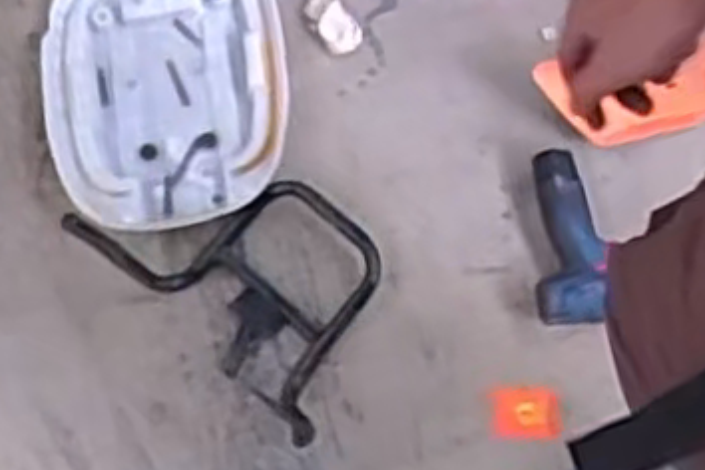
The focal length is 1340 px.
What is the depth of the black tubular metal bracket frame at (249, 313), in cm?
138.9
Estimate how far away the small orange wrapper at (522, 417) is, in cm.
138.6
